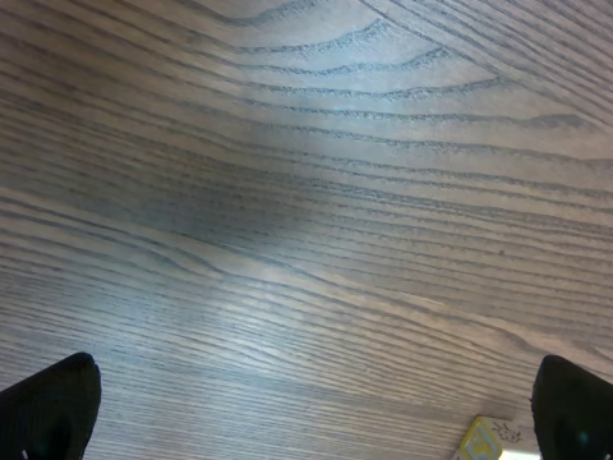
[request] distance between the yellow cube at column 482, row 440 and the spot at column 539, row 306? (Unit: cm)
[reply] 10.0
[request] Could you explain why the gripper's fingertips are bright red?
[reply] The gripper's fingertips are not red; they are black.
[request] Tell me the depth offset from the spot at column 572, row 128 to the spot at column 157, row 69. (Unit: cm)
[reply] -3.9
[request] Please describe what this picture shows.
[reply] The picture shows a wood-grained surface seen from above, with two dark gripper tips at the lower corners and a partly visible object with yellow and pale faces near the right-hand one.
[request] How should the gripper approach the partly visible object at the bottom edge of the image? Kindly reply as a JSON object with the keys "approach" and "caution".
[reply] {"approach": "Move so that the object lies fully in view between the two fingertips, then close gently on opposite sides.", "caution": "The object is cut off by the frame and lies close to the right fingertip, so avoid striking it while moving."}
